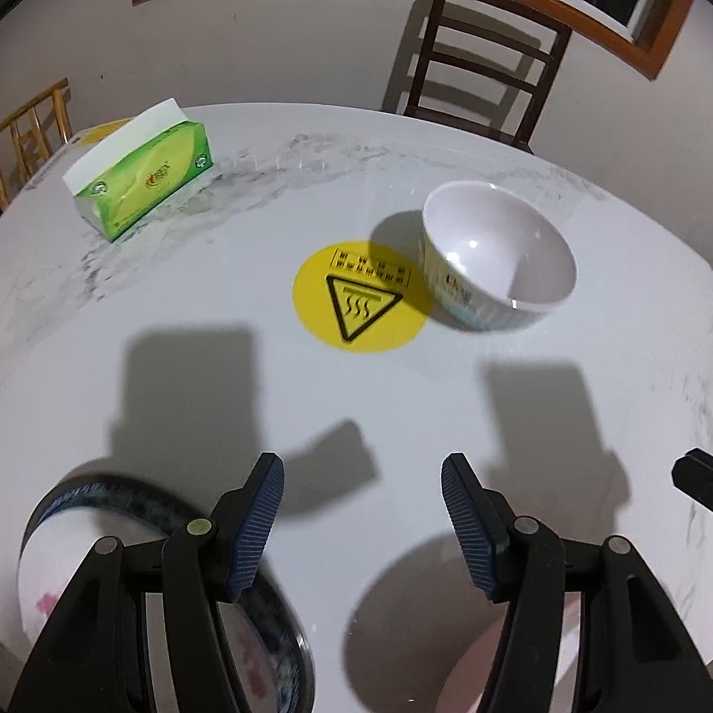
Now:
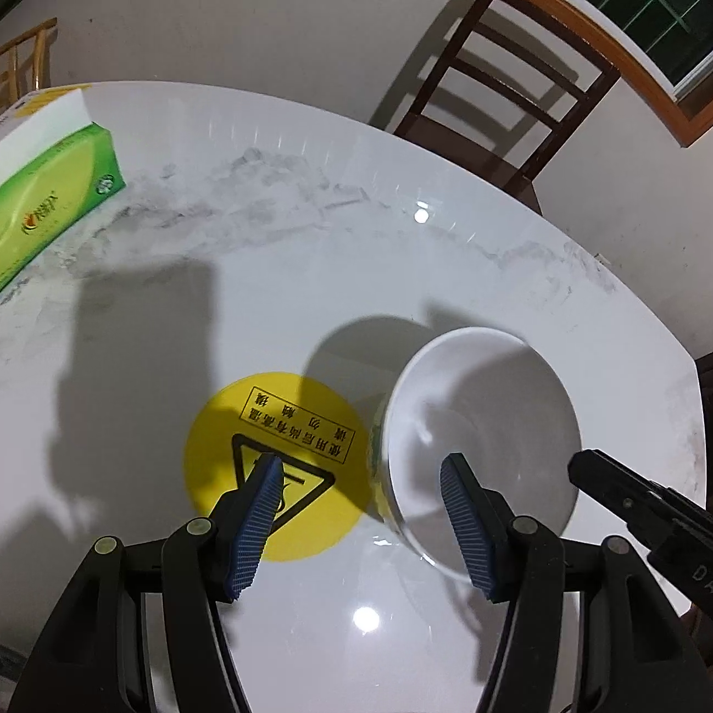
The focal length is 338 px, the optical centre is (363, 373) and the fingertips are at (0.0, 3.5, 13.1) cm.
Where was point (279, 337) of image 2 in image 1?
[348, 224]
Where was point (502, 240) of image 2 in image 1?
[495, 167]
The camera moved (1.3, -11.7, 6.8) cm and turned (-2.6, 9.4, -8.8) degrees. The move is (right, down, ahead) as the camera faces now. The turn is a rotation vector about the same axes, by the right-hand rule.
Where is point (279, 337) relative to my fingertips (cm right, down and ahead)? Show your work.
Match in image 1: (348, 224)
Lens distortion: too large to triangulate
Depth ≈ 18.1 cm
Right of the camera = (x - centre x) × depth / focal length = (279 - 363) × 18.1 / 338 = -4.5 cm
Down from the camera = (y - centre y) × depth / focal length = (337 - 373) × 18.1 / 338 = -1.9 cm
From the fingertips = (right, down, depth) - fingertips = (-4.5, -1.9, 18.1) - (0.0, 3.5, 13.1) = (-4.5, -5.4, 5.0) cm
Would the fingertips close on that exact spot? no
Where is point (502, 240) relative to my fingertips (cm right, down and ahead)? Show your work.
Match in image 1: (495, 167)
Lens distortion: too large to triangulate
Depth ≈ 27.7 cm
Right of the camera ≈ 13.0 cm
Down from the camera ≈ -12.4 cm
From the fingertips = (right, down, depth) - fingertips = (13.0, -12.4, 27.7) - (0.0, 3.5, 13.1) = (13.0, -15.9, 14.6) cm
Would the fingertips close on that exact spot? no
